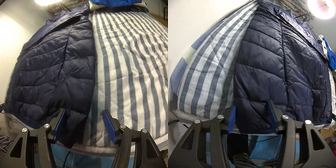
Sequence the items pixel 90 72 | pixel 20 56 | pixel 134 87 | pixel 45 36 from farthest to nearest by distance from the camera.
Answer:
pixel 20 56
pixel 45 36
pixel 90 72
pixel 134 87

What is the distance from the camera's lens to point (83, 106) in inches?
4.45

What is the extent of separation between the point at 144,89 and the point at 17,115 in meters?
0.32

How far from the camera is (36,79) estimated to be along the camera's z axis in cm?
18.3

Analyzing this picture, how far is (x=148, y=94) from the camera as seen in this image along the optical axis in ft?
0.30

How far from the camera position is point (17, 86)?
20.3cm

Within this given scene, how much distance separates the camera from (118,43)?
0.509 ft

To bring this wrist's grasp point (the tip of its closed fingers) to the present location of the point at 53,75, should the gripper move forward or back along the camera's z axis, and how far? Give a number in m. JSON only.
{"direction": "forward", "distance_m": 0.039}

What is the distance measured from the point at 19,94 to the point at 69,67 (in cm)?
18.2

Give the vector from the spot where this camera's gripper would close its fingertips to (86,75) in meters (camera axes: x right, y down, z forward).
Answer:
(0.006, -0.058, 0.008)

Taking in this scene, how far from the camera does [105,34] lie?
184mm

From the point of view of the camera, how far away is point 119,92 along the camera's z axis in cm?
11.2

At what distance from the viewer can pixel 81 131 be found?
0.342ft

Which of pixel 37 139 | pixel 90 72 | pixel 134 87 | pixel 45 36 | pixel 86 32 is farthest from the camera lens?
pixel 45 36

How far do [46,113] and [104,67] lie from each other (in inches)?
5.44

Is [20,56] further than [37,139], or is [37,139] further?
[20,56]

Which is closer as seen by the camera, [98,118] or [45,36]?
[98,118]

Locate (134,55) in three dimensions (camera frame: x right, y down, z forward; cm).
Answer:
(10.0, -5.9, 12.9)

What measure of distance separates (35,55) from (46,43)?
5.8 centimetres

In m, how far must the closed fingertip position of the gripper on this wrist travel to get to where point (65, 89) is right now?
0.05

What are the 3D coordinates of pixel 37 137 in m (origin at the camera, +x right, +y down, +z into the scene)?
(-0.048, 0.054, 0.057)

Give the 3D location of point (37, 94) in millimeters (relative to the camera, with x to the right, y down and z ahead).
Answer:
(-105, 22, 156)

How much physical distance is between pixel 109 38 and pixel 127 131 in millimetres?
196

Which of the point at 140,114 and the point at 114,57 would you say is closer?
the point at 140,114

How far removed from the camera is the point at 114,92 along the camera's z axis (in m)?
0.12

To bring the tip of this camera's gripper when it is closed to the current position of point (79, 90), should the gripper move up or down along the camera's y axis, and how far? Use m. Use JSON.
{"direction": "up", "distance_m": 0.035}

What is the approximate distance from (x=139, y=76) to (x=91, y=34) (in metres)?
0.15
